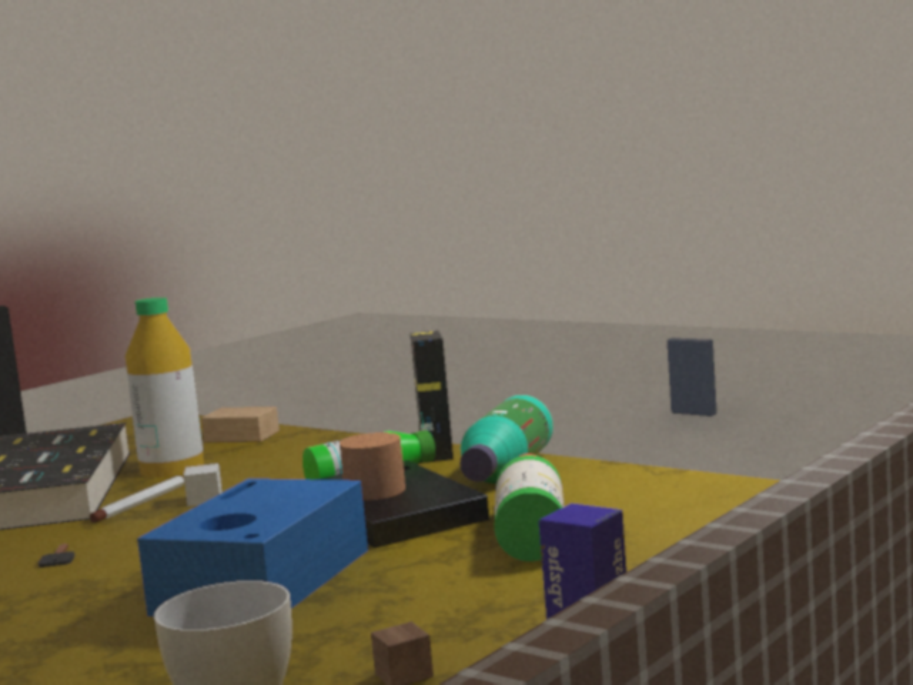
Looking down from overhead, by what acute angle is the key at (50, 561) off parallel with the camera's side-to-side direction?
84°.
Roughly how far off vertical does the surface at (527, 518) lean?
0°.
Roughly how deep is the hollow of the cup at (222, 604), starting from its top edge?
5 centimetres.
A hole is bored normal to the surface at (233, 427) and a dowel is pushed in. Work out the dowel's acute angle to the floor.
0°.
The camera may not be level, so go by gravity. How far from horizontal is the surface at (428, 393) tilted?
90°.
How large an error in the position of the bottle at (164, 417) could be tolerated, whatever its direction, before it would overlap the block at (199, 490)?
9 centimetres.
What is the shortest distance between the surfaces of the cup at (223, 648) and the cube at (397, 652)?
5 centimetres.
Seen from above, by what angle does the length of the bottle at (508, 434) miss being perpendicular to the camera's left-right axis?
21°.
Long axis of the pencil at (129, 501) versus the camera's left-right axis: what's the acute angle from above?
62°.
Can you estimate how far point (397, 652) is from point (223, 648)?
10 centimetres.
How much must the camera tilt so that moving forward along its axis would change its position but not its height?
10°.
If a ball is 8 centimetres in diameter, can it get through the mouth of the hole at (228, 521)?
No.
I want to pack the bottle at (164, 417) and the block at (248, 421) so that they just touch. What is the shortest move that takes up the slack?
7 centimetres.
